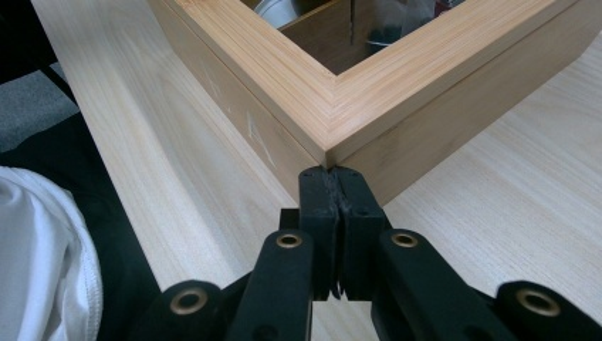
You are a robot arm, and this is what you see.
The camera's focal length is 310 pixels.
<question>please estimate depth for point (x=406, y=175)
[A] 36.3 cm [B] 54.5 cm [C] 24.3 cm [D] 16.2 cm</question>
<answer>D</answer>
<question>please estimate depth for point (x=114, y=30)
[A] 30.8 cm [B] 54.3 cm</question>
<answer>A</answer>
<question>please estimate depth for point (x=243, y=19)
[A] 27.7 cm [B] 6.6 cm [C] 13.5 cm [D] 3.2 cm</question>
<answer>C</answer>
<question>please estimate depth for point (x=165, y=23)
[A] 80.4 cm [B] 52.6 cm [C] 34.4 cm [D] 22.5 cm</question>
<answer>D</answer>
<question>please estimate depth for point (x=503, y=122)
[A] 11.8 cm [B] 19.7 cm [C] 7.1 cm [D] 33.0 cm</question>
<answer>B</answer>
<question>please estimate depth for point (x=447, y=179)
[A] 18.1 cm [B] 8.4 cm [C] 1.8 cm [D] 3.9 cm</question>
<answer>A</answer>
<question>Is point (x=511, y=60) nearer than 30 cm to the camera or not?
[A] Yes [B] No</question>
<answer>A</answer>
